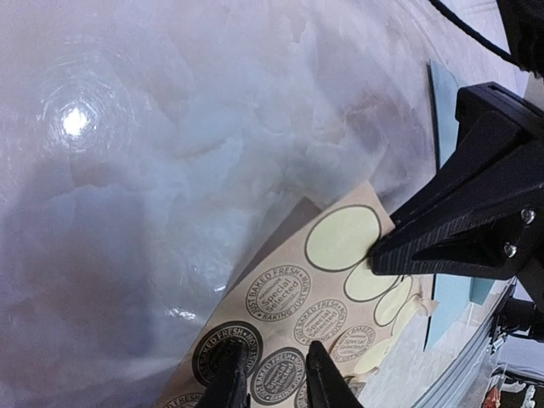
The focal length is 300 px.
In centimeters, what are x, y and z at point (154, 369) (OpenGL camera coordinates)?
(-3.6, -5.0, -7.7)

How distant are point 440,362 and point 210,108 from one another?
11.79 inches

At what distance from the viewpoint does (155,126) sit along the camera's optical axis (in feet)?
0.247

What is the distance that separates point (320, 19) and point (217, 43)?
5.3 cm

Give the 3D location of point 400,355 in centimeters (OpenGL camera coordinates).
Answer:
(8.6, -10.2, -17.2)

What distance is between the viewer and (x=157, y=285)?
0.256 ft

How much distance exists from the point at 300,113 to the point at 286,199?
32 millimetres

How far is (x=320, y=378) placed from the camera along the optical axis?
0.229ft

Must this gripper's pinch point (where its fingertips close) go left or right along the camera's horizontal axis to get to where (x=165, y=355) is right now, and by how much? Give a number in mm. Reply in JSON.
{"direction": "left", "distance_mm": 34}

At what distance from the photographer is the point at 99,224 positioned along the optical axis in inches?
2.68

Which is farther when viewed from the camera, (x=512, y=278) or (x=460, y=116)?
(x=512, y=278)

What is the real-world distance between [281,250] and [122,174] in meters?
0.055

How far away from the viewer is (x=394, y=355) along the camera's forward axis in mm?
167

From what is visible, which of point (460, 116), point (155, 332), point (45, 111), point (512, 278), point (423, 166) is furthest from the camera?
point (512, 278)

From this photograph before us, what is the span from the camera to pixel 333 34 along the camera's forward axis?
0.374 feet

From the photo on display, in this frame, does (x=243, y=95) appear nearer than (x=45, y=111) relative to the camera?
No

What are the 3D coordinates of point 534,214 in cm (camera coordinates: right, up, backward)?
(9.4, -0.4, -7.9)

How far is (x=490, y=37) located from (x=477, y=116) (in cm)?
42.0

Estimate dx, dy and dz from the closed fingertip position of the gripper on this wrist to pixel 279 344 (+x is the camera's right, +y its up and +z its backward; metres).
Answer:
(0.001, -0.002, -0.010)

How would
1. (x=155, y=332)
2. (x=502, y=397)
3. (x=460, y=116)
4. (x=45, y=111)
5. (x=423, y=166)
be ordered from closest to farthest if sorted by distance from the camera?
1. (x=45, y=111)
2. (x=155, y=332)
3. (x=460, y=116)
4. (x=423, y=166)
5. (x=502, y=397)

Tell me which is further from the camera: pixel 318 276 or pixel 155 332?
pixel 318 276

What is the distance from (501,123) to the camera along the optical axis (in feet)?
0.294

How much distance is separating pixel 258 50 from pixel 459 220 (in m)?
0.088

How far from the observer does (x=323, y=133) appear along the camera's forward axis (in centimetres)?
11.3

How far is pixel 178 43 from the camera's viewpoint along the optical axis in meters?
0.076

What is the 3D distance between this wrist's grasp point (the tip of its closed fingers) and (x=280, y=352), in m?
0.012

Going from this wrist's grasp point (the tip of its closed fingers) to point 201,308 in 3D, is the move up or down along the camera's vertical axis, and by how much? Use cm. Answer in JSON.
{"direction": "up", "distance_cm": 1.9}
